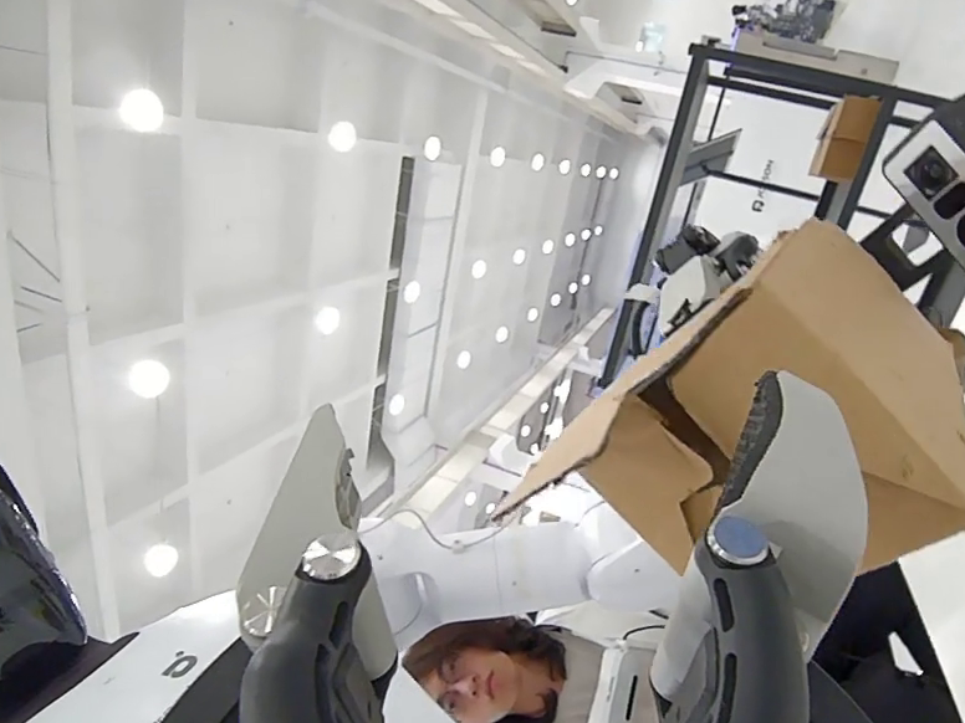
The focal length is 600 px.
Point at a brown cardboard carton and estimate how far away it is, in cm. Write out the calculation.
Position in the image: (843, 142)
Edge pixels: (831, 179), (856, 97)
Apparent span = √((856 - 831)² + (179 - 97)²) = 86 px
True span ≈ 18.1 cm
Distance from the camera = focal length · true span / apparent span = 600 · 18.1 / 86 = 126.3 cm
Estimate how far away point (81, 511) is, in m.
3.36
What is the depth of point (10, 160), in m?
2.68
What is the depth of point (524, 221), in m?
6.09
